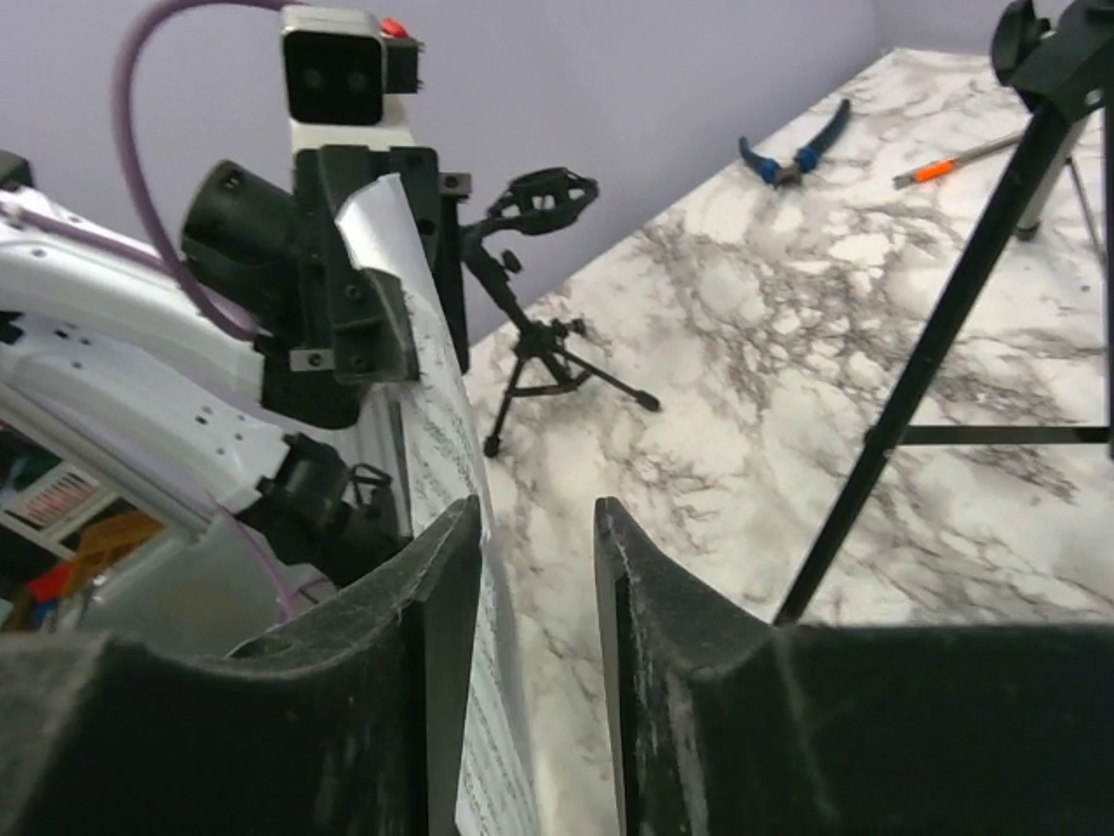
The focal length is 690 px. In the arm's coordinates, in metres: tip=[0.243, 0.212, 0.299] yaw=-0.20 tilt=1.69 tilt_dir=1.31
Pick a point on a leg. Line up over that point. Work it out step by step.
Leg: at (1046, 134)
Spot straight below the gripper: below the picture
Offset right in the picture ≈ 0.166 m
Offset up in the picture ≈ 0.138 m
Picture right, in the arm's axes = (cos(yaw), sin(yaw)) = (cos(-0.20), sin(-0.20)) = (0.980, -0.199)
Picture up, in the arm's axes = (-sin(yaw), cos(yaw)) = (0.199, 0.980)
Move = offset right × picture right + offset up × picture up = 0.166 × (0.980, -0.199) + 0.138 × (0.199, 0.980) = (0.190, 0.102) m
Target = tip + move = (0.243, 0.212) + (0.190, 0.102) = (0.433, 0.314) m
Length of the move = √(0.190² + 0.102²) = 0.216 m
Already lined up (within 0.02 m)? 0.216 ≥ 0.02, so no
